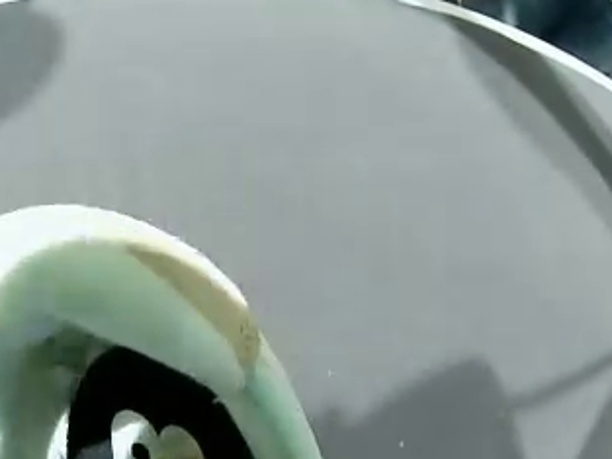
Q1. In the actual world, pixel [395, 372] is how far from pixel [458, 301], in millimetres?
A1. 50 mm

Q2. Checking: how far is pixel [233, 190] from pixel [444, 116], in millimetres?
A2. 148 mm

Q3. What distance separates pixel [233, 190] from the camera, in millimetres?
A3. 185 mm

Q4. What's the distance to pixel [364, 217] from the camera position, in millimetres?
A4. 196 mm

